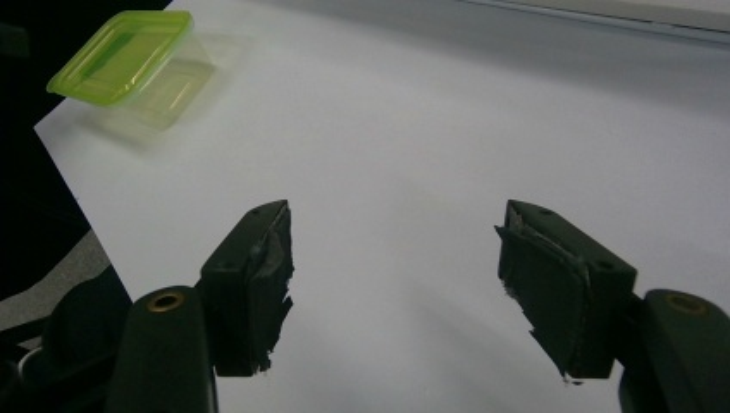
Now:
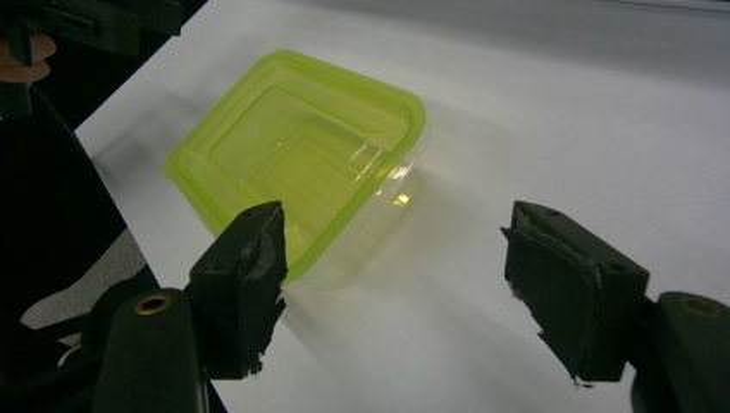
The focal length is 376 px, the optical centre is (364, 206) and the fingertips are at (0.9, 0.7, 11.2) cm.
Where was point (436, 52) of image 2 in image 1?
[409, 60]
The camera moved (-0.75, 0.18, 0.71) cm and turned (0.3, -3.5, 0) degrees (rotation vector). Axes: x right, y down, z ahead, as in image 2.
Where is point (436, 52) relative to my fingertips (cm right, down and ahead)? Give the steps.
In image 1: (409, 60)
Lens distortion: small
Without the rotation = (409, 60) rotated by (-0.3, 3.5, 0) degrees = (432, 61)
Disparity in y = 61 - 52 = 9 px, too small to triangulate
Depth by eye ~ 25.6 cm
Right of the camera = (x - centre x) * depth / focal length = (436 - 364) * 25.6 / 376 = 4.9 cm
Down from the camera = (y - centre y) * depth / focal length = (52 - 206) * 25.6 / 376 = -10.5 cm
From the fingertips = (right, down, depth) - fingertips = (4.9, -10.5, 25.6) - (0.9, 0.7, 11.2) = (4.0, -11.2, 14.4) cm
Between the fingers? no
